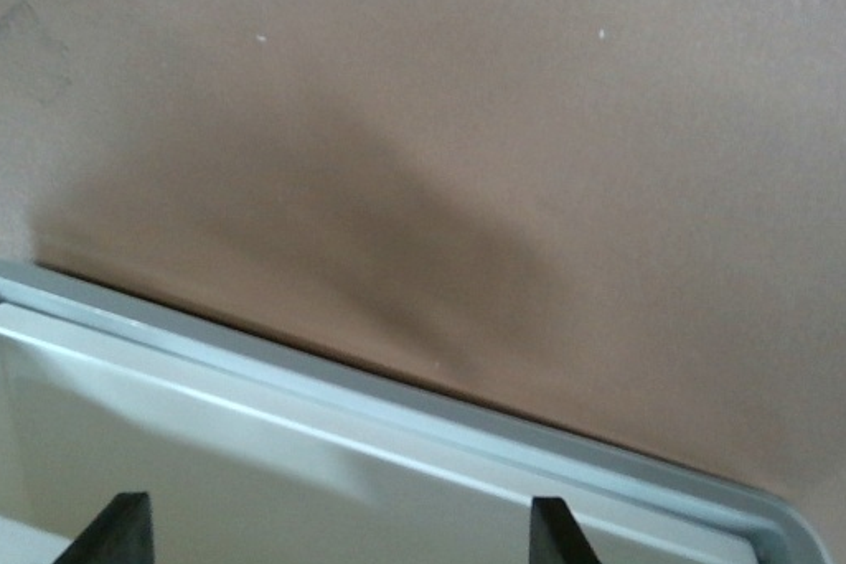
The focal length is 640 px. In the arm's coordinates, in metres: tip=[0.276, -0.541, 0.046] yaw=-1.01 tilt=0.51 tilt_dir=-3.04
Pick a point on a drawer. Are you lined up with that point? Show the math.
Drawer: pixel (347, 449)
Where the gripper would land: (342, 532)
Offset right in the picture ≈ -0.008 m
Offset up in the picture ≈ -0.001 m
Picture right, in the arm's axes = (cos(yaw), sin(yaw)) = (cos(-1.01), sin(-1.01)) = (0.532, -0.847)
Picture up, in the arm's axes = (-sin(yaw), cos(yaw)) = (0.847, 0.532)
Move = offset right · picture right + offset up · picture up = -0.008 · (0.532, -0.847) + (-0.001) · (0.847, 0.532) = (-0.005, 0.006) m
Target = tip + move = (0.276, -0.541) + (-0.005, 0.006) = (0.271, -0.535) m
Length of the move = √((-0.005)² + 0.006²) = 0.008 m
Lined up (within 0.02 m)? 0.008 < 0.02, so yes
